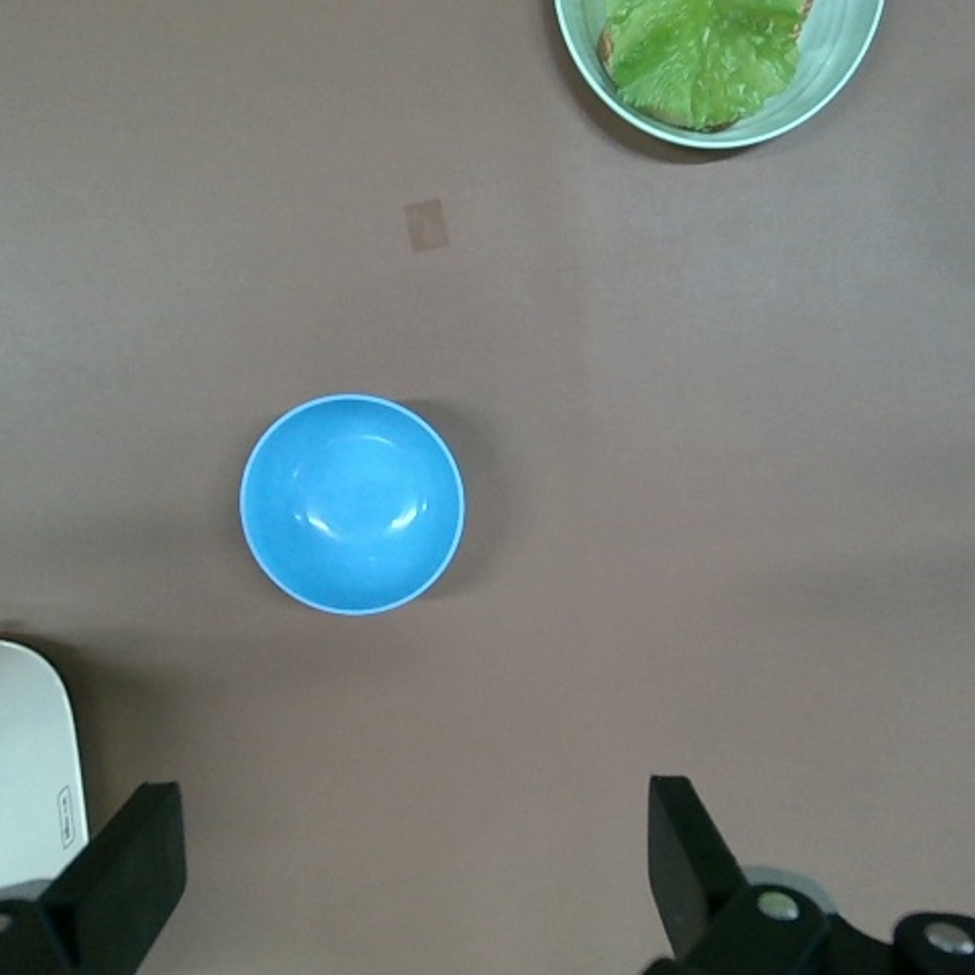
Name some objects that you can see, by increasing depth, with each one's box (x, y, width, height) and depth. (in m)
1. green lettuce leaf: [599, 0, 211, 132], 0.459 m
2. blue bowl: [240, 394, 225, 221], 0.516 m

